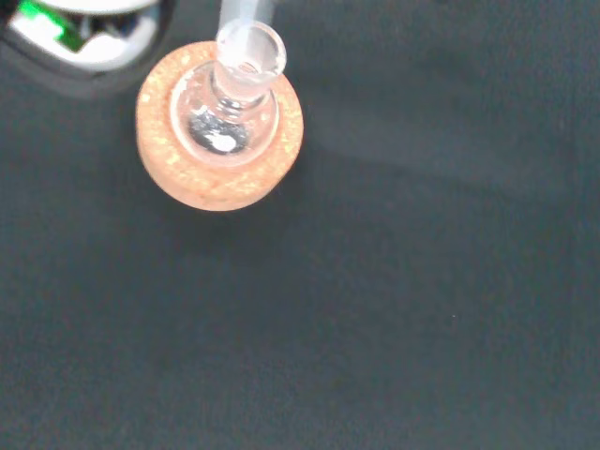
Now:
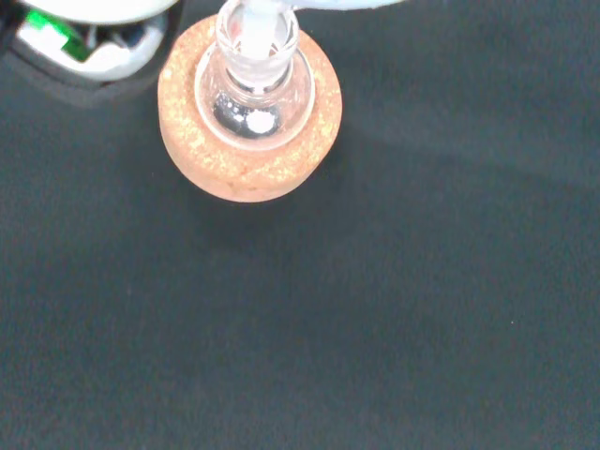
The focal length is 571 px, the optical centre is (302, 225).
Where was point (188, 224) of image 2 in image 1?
[163, 230]
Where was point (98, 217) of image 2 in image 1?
[80, 224]
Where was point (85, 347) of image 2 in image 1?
[69, 342]
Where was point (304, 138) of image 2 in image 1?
[268, 155]
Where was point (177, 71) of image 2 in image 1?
[155, 96]
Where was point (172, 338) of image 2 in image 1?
[148, 334]
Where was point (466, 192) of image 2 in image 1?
[413, 201]
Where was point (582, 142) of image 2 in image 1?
[517, 157]
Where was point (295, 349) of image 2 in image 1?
[259, 342]
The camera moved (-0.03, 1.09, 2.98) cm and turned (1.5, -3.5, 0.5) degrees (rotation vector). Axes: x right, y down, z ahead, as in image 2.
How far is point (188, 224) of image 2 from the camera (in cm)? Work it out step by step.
Match in image 1: (163, 230)
Lens distortion: small
Without the rotation = (163, 230) rotated by (-1.5, 3.5, -0.5) degrees = (199, 246)
Parallax in y = 246 − 224 = 22 px
Pixels from centre = 246 − 225 = 21 px
Depth = (focal length × move down − pixels from centre × move ahead) / parallax = (571 × 1.09 − 21 × 2.98) / 22 = (622.39 − 62.58) / 22 = 559.81 / 22 = 25.4 cm
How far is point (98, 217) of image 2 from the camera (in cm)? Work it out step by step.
Match in image 1: (80, 224)
Lens distortion: small
Without the rotation = (80, 224) rotated by (-1.5, 3.5, -0.5) degrees = (119, 241)
Parallax in y = 241 − 217 = 24 px
Pixels from centre = 241 − 225 = 16 px
Depth = (focal length × move down − pixels from centre × move ahead) / parallax = (571 × 1.09 − 16 × 2.98) / 24 = (622.39 − 47.68) / 24 = 574.71 / 24 = 23.9 cm
